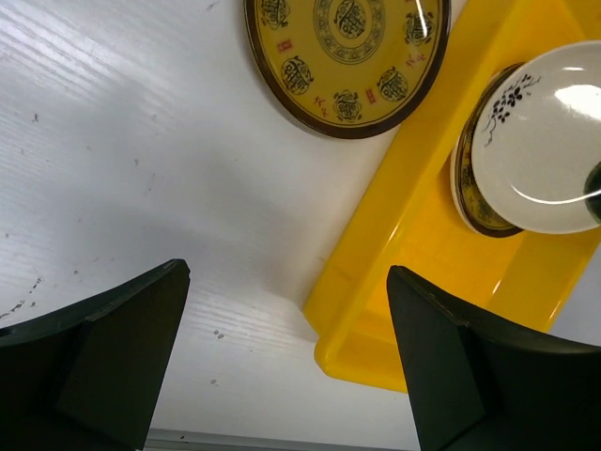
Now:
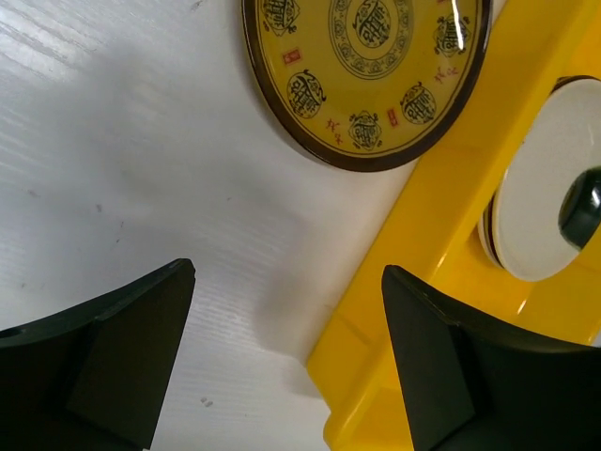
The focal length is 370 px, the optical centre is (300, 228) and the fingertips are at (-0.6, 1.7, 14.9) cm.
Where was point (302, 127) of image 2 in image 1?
[295, 102]
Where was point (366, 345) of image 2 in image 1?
[349, 281]
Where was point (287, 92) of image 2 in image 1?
[281, 73]
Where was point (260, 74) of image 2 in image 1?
[259, 59]
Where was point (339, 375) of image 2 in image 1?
[328, 309]
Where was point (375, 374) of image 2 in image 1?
[354, 301]
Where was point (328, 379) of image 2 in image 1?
[319, 315]
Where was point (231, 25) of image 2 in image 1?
[237, 20]
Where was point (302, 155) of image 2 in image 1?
[295, 125]
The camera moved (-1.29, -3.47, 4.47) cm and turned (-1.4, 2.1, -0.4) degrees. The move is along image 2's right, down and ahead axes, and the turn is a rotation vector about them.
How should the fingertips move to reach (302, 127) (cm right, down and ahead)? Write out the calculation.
Same point in image 1: (295, 102)
Lens distortion: small
With the camera's turn undone = (295, 102) rotated by (1.4, -2.1, 0.4) degrees = (282, 92)
Shift in y = 92 - 127 = -35 px
Pixels from centre = 92 - 228 = -136 px
Depth = (focal length * move down - pixels from centre * move ahead) / shift = (370 * (-3.47) - (-136) * 4.47) / (-35) = (-1283.9 - (-607.92)) / (-35) = -675.98 / (-35) = 19.3 cm
Right of the camera = (x - centre x) * depth / focal length = (302 - 300) * 19.3 / 370 = 0.1 cm
Down from the camera = (y - centre y) * depth / focal length = (127 - 228) * 19.3 / 370 = -5.3 cm
From the fingertips = (right, down, depth) - fingertips = (0.1, -5.3, 19.3) - (-0.6, 1.7, 14.9) = (0.7, -7.0, 4.4) cm
Is that point where the fingertips would close? no
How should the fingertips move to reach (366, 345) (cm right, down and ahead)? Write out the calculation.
Same point in image 1: (349, 281)
Lens distortion: small
With the camera's turn undone = (349, 281) rotated by (1.4, -2.1, 0.4) degrees = (335, 272)
Shift in y = 272 - 345 = -73 px
Pixels from centre = 272 - 228 = 44 px
Depth = (focal length * move down - pixels from centre * move ahead) / shift = (370 * (-3.47) - 44 * 4.47) / (-73) = (-1283.9 - 196.68) / (-73) = -1480.58 / (-73) = 20.3 cm
Right of the camera = (x - centre x) * depth / focal length = (366 - 300) * 20.3 / 370 = 3.6 cm
Down from the camera = (y - centre y) * depth / focal length = (345 - 228) * 20.3 / 370 = 6.4 cm
From the fingertips = (right, down, depth) - fingertips = (3.6, 6.4, 20.3) - (-0.6, 1.7, 14.9) = (4.2, 4.7, 5.4) cm
Is that point where the fingertips would close? no
